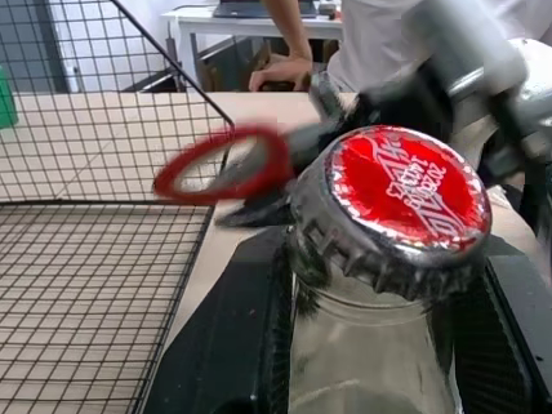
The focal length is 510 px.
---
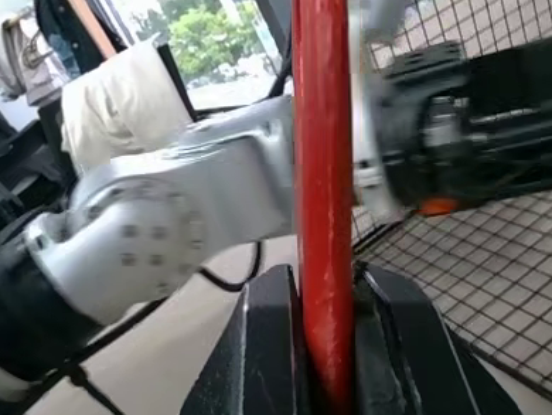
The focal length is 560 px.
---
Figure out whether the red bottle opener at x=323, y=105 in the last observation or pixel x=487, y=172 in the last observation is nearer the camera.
red bottle opener at x=323, y=105 in the last observation
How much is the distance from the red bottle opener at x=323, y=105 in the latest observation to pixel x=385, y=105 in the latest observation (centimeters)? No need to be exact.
13
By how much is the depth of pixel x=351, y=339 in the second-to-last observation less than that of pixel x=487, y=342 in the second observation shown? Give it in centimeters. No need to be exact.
17
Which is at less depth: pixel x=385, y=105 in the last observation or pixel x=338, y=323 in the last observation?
pixel x=338, y=323 in the last observation
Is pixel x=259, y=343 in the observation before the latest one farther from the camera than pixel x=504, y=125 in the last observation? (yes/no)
no
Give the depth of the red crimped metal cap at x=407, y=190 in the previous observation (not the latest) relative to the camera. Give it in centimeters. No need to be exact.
7
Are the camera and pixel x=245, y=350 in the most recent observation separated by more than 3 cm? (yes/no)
yes
